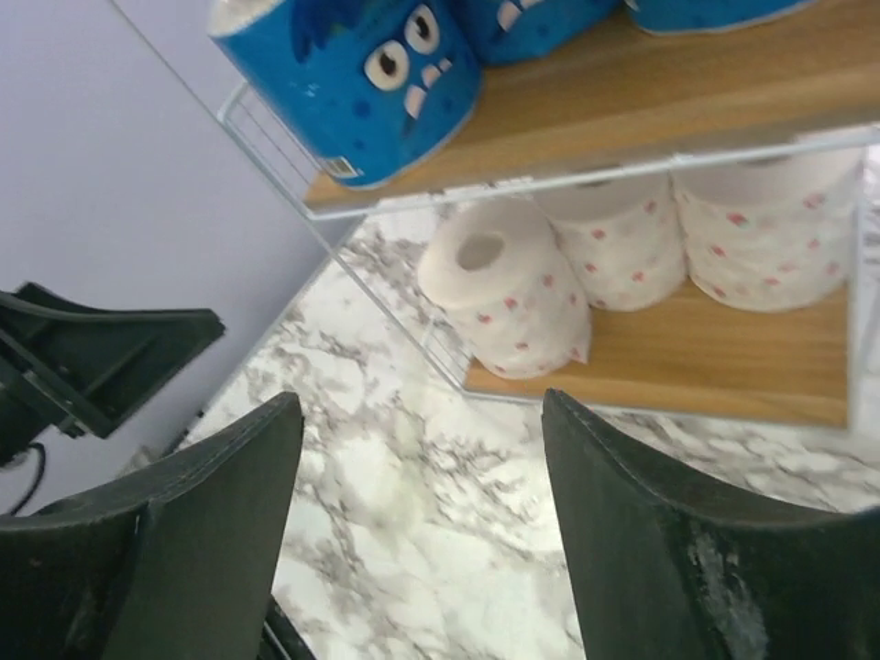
(1) In the picture, is the white roll at <492, 268> further left or further right than the bottom board at <695, 356>?
Solution: left
(2) Down or up in the picture: which way must the white roll at <492, 268> go to end up at the barcode at <340, 168>?
Solution: up
(3) Across the image, toward the barcode at <340, 168>, which way does the white roll at <492, 268> need to go? Left or right?
Solution: left
(4) Is the white roll at <492, 268> narrow enough to fit in a gripper that opens to 20 cm? (yes/no)
Solution: yes
(5) When the barcode at <340, 168> is moved to the bottom board at <695, 356>, is the motion up or down in the image?
Solution: down
